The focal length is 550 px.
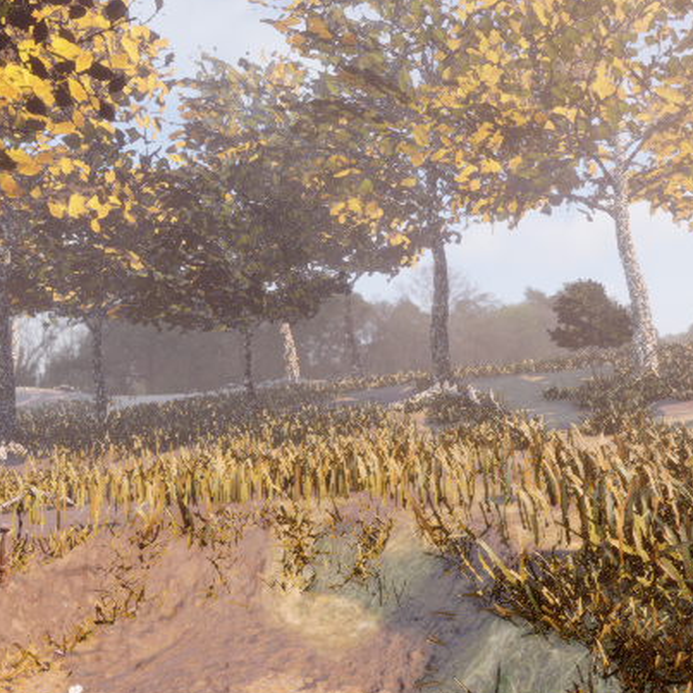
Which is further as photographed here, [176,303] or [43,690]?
[176,303]

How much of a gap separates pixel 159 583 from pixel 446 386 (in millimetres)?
29332

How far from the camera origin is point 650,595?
686cm

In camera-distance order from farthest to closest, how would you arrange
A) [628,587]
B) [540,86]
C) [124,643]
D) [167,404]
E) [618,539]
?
[167,404]
[540,86]
[124,643]
[618,539]
[628,587]

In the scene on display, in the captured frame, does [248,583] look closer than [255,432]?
Yes

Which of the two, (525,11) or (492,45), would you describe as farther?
(525,11)

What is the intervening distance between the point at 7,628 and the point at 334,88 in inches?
1262

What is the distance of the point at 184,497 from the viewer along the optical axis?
48.5 ft

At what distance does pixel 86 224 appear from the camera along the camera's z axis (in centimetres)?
4036

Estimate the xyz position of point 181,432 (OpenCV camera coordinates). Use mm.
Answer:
(-10681, 5315, 36626)

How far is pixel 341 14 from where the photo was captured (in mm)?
39283

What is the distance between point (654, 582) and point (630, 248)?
3177cm

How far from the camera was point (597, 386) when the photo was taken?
28628mm

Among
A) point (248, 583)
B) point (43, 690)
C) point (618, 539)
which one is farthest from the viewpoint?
point (248, 583)

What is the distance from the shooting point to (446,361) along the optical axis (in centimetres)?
3989

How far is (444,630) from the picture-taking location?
8.67m

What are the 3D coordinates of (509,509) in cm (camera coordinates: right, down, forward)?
(322, 314, 1118)

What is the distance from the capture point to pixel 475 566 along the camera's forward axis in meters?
9.22

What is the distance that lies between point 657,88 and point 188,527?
32722 millimetres

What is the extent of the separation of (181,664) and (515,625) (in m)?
5.10

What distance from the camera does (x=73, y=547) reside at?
1093 centimetres

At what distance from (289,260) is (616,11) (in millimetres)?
23309

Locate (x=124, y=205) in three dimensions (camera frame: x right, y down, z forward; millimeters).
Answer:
(-16576, -10740, 40502)
